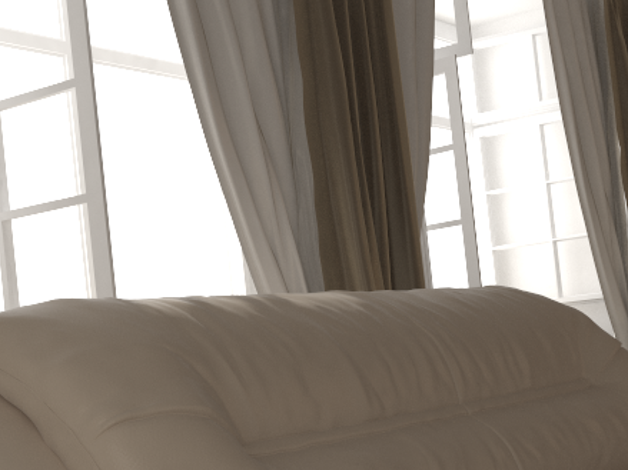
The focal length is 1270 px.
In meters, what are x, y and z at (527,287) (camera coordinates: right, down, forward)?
(1.02, 0.26, 6.23)

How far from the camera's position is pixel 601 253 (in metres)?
5.20

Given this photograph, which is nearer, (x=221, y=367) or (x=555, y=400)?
(x=221, y=367)

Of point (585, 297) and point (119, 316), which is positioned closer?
point (119, 316)

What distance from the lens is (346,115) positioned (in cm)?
332

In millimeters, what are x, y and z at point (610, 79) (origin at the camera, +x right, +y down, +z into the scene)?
(1233, -647, 5530)

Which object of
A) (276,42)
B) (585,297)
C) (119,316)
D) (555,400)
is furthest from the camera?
(585,297)

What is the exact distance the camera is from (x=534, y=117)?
615 centimetres

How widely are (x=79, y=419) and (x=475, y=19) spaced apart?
5.03m

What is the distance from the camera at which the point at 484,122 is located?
6292 mm

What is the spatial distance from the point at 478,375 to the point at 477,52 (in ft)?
14.0

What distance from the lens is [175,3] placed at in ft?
9.89

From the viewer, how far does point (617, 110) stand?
211 inches

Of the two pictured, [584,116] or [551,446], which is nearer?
[551,446]

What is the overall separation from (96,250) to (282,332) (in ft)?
3.58

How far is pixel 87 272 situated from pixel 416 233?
1008 mm

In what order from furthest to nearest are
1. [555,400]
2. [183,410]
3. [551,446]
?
1. [555,400]
2. [551,446]
3. [183,410]

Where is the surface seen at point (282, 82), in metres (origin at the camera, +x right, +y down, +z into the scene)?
(-0.08, -0.40, 3.34)

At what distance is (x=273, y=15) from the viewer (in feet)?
10.9

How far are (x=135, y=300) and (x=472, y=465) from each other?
620 mm

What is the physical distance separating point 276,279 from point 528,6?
11.1 ft

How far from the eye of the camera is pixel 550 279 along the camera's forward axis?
617 cm

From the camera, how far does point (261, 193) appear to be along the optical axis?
10.5 ft
